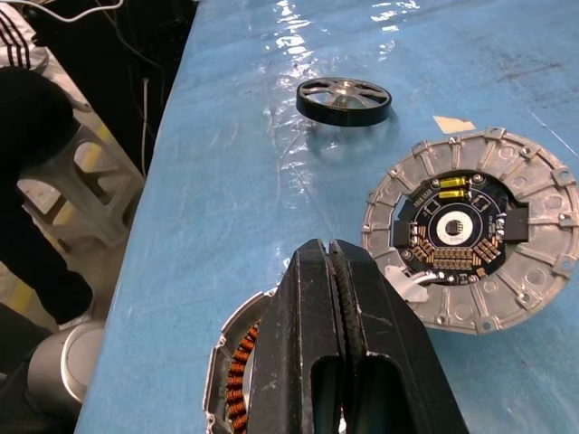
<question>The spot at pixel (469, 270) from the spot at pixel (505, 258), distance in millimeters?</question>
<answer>Approximately 15 millimetres.</answer>
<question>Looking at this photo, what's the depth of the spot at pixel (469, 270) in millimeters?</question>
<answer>Approximately 151 millimetres.</answer>
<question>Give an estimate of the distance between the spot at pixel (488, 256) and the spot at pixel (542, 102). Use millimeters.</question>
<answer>Approximately 206 millimetres.</answer>
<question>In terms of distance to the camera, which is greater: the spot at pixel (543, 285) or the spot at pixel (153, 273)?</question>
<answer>The spot at pixel (153, 273).</answer>
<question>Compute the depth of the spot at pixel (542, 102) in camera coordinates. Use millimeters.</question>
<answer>Approximately 278 millimetres.</answer>
